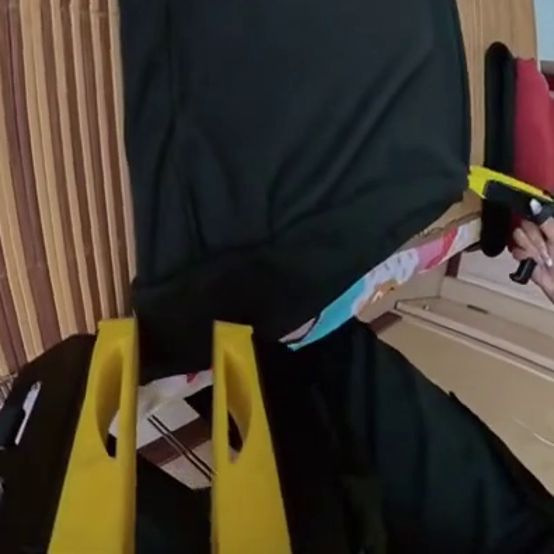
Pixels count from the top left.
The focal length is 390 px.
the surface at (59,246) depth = 0.15 m
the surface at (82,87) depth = 0.14 m
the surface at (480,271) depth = 2.73 m
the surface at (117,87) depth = 0.15 m
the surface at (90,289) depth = 0.16 m
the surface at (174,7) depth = 0.16 m
